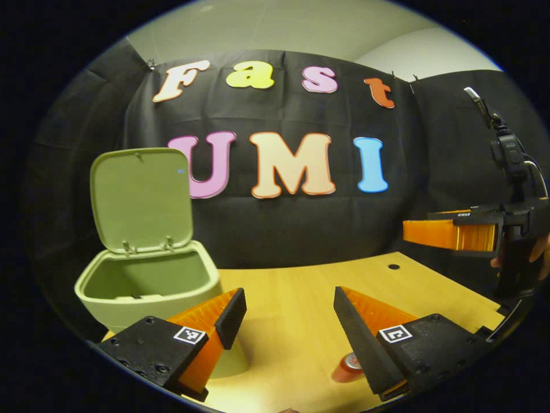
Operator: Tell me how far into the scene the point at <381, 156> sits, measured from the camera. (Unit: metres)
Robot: 0.681 metres.
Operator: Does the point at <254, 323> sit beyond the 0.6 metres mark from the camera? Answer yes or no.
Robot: No.
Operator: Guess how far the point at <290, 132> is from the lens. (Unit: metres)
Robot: 0.689 metres.
